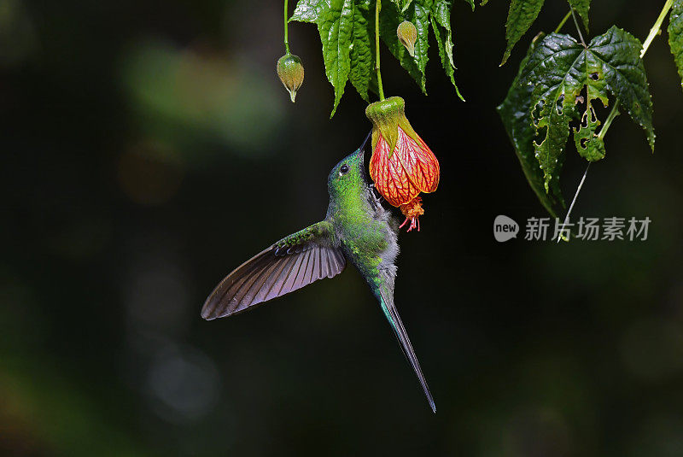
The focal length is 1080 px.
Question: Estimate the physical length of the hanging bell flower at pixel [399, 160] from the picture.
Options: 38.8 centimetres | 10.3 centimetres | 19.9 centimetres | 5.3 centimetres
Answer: 5.3 centimetres

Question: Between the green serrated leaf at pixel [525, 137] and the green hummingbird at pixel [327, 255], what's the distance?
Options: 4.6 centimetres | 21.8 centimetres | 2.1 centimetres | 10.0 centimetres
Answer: 10.0 centimetres

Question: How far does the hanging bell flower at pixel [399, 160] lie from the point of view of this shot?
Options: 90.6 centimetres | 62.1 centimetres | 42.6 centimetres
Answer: 42.6 centimetres

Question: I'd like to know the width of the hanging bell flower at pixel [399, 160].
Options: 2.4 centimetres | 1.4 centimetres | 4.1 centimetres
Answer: 2.4 centimetres

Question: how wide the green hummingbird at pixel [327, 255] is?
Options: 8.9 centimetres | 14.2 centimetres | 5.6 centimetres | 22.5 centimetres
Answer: 8.9 centimetres

